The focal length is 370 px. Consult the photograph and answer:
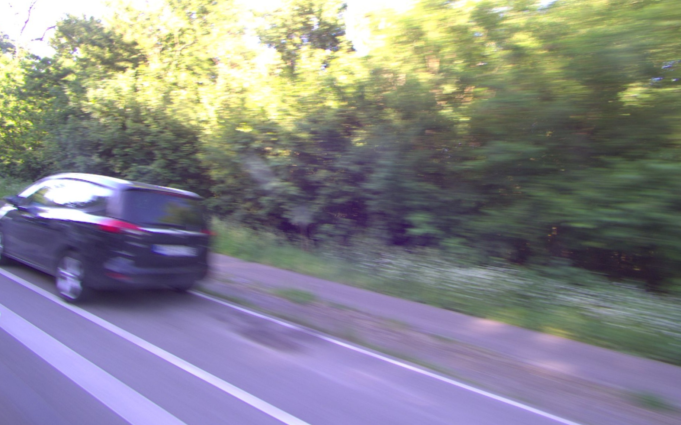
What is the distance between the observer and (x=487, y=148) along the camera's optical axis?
9.10 metres

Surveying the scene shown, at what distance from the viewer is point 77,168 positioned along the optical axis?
19.8 metres

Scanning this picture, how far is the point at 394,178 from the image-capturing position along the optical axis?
348 inches

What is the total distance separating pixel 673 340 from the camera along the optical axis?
6.14 meters

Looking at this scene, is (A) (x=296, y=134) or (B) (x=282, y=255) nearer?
(B) (x=282, y=255)

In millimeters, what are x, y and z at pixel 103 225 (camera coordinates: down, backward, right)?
(158, -4555, -2919)

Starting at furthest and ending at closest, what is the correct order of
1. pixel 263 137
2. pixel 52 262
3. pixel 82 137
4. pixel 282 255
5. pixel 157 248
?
pixel 82 137, pixel 263 137, pixel 282 255, pixel 52 262, pixel 157 248

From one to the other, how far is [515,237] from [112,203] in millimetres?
8199

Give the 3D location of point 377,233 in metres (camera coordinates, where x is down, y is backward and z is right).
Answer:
(0.66, -11.67, 1.18)

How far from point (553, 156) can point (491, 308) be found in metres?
4.02

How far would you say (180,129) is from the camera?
16.7 metres

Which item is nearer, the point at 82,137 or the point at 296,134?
the point at 296,134

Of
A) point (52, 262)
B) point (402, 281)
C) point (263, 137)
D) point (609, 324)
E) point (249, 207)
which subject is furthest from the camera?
point (249, 207)

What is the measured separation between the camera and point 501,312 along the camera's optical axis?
7.65 meters

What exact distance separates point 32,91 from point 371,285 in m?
22.8

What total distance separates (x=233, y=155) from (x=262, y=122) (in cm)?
305

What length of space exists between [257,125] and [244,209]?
3.92 meters

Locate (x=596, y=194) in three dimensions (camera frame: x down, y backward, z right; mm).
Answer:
(-337, -7134, 5013)

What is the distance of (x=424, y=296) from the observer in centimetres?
838

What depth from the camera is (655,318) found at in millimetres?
6491

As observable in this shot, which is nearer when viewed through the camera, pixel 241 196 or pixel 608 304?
pixel 608 304

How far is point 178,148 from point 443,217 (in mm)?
12730

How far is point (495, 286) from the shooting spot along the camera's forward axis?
828 centimetres
